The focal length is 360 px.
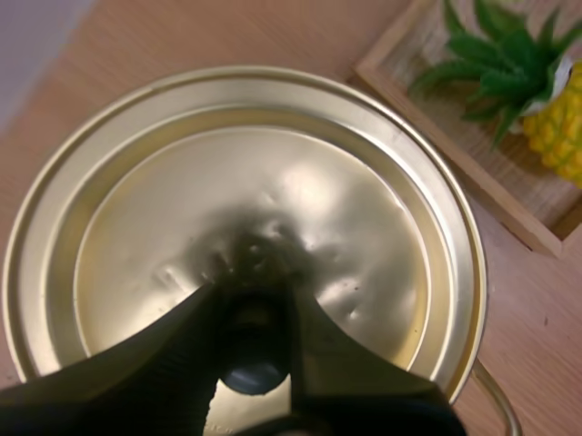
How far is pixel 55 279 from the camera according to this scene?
13.5 cm

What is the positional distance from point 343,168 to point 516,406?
8.64 inches

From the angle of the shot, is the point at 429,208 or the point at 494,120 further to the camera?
the point at 494,120

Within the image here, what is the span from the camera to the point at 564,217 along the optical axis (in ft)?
0.695

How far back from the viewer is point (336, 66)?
0.214m

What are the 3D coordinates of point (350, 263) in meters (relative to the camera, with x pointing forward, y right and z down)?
(0.145, 0.022, 0.019)

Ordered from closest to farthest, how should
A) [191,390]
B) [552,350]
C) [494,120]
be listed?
[191,390] < [494,120] < [552,350]

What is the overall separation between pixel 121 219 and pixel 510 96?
185mm

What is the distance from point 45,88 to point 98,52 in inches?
1.63

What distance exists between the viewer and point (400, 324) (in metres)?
0.148

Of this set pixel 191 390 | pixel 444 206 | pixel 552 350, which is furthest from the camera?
pixel 552 350

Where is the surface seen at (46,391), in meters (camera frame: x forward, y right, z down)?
(0.060, -0.043, 0.030)

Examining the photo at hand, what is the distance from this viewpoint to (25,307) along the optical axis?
132mm

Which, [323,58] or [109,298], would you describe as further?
[323,58]

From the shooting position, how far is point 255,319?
0.113 m

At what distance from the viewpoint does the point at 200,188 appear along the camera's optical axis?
140 mm

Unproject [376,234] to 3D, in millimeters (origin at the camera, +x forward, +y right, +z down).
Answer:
(145, 33, 7)

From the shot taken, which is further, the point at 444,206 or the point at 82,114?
the point at 82,114

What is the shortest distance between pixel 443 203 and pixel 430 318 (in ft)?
0.158

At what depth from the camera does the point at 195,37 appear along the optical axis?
0.700ft

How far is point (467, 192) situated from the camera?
0.216 m

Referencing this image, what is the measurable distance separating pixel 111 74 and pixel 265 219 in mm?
155

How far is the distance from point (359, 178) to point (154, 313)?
0.100 m
